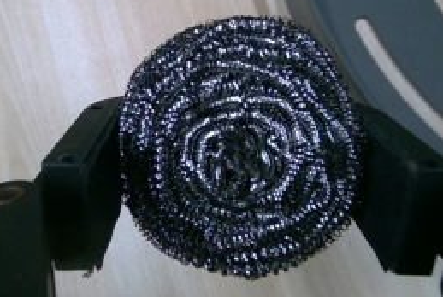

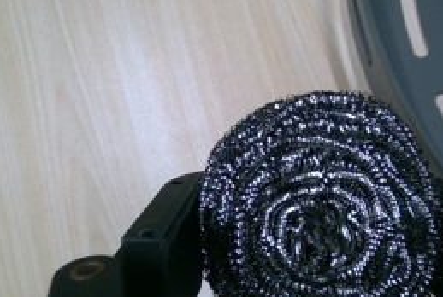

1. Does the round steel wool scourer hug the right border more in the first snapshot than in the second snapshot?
no
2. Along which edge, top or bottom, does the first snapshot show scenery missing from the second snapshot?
bottom
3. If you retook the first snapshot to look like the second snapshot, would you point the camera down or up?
up
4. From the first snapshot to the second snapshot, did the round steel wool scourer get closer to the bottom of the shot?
yes
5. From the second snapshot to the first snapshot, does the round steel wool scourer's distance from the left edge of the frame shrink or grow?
shrink
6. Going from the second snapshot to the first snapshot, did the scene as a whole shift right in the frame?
no
